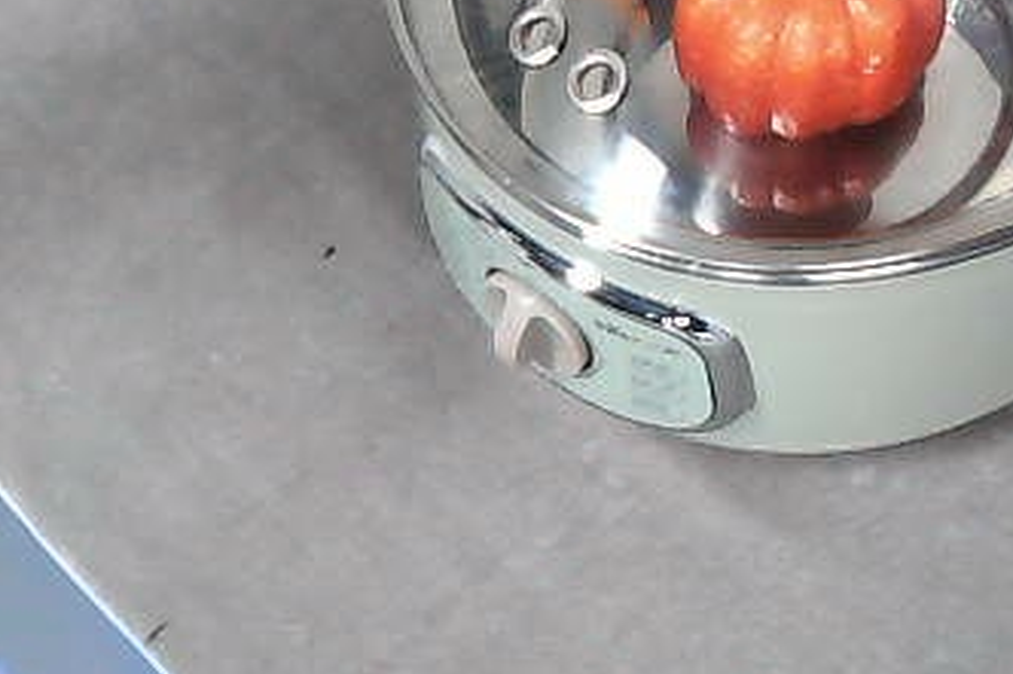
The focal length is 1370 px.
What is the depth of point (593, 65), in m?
0.464
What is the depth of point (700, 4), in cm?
41.6
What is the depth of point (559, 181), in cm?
36.8
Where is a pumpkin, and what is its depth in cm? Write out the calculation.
Position in the image: (807, 4)
Opposite edges: (674, 20), (942, 9)
Size in pixels = √((942 - 674)² + (20 - 9)²) = 268 px
True size ≈ 7.8 cm
Distance from the camera = focal length · true size / size in pixels = 1370 · 7.8 / 268 = 39.9 cm
